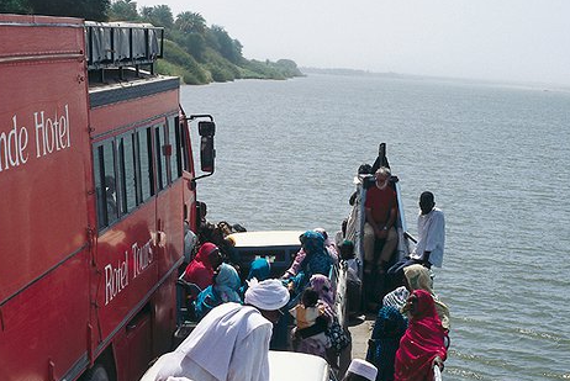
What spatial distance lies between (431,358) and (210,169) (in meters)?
5.58

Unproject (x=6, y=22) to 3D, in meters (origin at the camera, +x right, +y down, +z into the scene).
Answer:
(-1.53, -0.92, 5.43)

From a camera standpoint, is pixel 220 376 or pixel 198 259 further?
pixel 198 259

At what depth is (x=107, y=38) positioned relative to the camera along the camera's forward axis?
7.94 m

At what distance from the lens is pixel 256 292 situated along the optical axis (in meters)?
7.32

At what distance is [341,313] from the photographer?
1086 cm

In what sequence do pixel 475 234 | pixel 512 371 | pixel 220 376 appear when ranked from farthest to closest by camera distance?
pixel 475 234, pixel 512 371, pixel 220 376

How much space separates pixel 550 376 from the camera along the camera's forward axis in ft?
48.1

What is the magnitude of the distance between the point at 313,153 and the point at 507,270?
28511 millimetres

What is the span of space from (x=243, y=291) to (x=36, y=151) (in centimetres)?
462

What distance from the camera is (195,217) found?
12.7m

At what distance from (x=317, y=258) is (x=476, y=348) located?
22.4 ft

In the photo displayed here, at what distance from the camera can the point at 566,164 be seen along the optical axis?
51546 mm

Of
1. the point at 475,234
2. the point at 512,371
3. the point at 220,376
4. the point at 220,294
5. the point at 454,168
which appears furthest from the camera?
the point at 454,168

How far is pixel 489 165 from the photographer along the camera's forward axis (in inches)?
1921

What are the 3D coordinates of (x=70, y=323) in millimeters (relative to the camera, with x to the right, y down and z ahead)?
(-1407, 876, 6490)

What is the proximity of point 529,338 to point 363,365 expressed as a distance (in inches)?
420

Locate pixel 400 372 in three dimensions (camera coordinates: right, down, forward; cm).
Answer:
(83, 132, 727)

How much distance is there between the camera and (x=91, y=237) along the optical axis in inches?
276

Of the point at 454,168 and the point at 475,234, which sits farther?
the point at 454,168

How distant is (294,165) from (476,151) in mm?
18453

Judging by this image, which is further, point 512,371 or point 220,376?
point 512,371

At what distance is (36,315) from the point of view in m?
5.74
